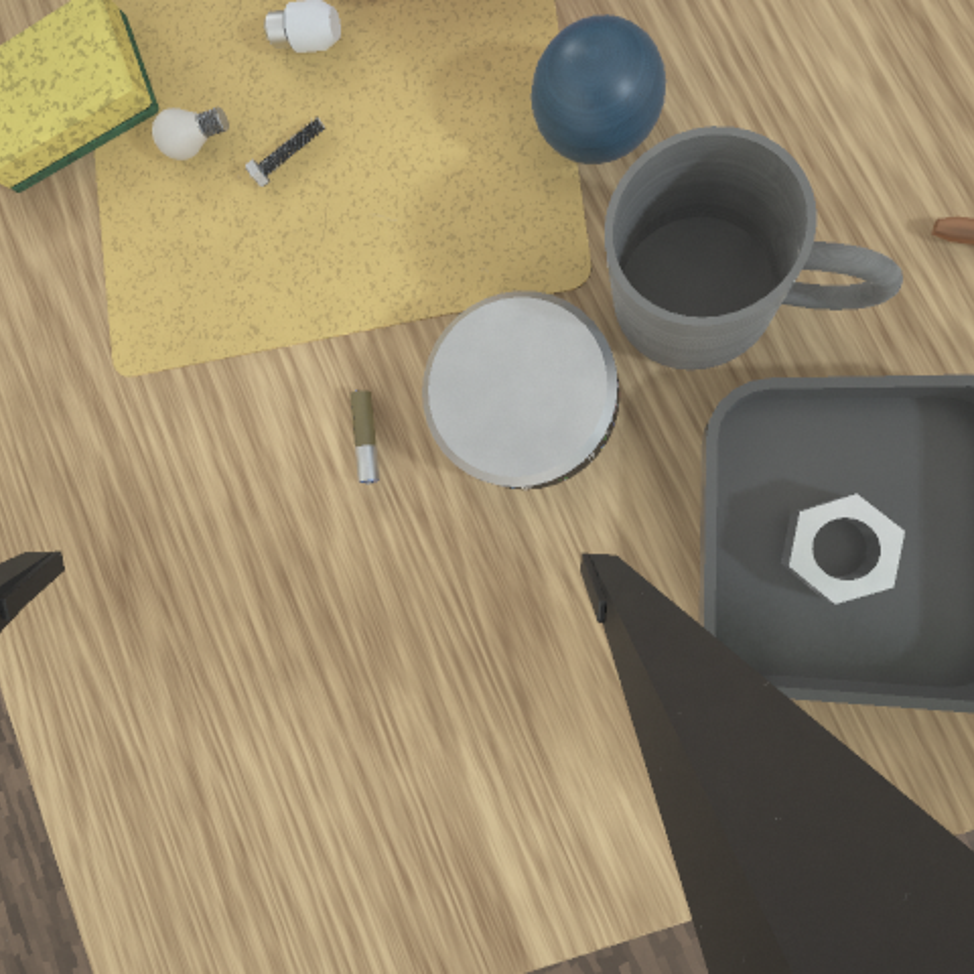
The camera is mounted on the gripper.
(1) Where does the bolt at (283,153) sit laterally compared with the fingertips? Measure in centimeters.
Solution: 6.0 centimeters to the left.
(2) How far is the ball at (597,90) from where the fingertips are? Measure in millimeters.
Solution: Approx. 239 millimeters.
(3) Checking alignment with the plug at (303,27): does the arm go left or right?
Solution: Left.
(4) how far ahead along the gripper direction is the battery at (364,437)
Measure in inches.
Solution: Approx. 8.3 inches.
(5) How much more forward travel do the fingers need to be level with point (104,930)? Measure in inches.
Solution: Approx. 6.1 inches.
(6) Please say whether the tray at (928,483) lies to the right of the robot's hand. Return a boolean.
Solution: True
